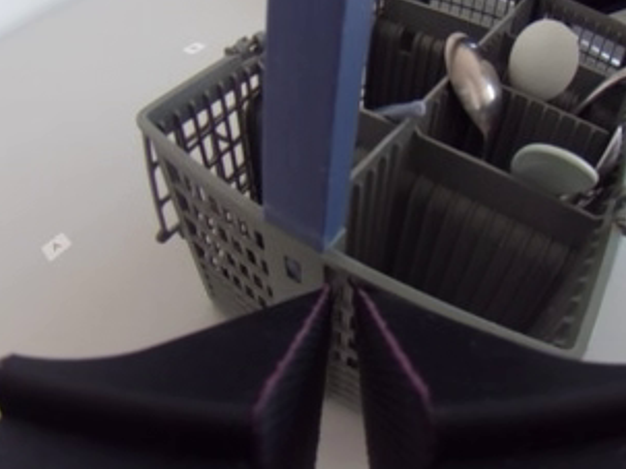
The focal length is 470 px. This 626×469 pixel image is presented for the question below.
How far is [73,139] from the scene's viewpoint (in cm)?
32.4

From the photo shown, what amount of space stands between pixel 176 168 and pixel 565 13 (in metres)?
0.225

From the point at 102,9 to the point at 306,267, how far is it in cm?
51.4

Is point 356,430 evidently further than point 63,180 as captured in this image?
No

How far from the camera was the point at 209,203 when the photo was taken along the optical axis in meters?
0.145

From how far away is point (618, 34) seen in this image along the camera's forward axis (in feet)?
0.672

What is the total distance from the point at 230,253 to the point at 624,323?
0.709 ft

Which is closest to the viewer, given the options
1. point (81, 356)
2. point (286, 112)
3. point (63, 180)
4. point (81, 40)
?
point (286, 112)

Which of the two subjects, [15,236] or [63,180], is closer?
[15,236]

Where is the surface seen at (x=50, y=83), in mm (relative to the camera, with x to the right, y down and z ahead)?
(-251, -134, 377)

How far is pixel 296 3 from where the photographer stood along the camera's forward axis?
0.085m

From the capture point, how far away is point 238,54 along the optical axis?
0.175 m

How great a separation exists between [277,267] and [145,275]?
5.47 inches

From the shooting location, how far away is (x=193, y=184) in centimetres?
14.6

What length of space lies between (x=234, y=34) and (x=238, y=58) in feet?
0.912

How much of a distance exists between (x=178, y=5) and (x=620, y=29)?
1.471ft

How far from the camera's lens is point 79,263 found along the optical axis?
25.3cm

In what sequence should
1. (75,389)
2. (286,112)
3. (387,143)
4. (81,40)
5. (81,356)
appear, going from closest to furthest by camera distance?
(75,389), (286,112), (387,143), (81,356), (81,40)

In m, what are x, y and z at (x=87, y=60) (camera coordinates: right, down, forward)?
(-0.224, -0.162, 0.399)

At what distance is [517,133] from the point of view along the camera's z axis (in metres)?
0.175

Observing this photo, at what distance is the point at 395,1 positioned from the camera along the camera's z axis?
228 mm

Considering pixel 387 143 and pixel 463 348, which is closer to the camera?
pixel 463 348

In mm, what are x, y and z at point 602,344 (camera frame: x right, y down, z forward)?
(153, 64, 213)
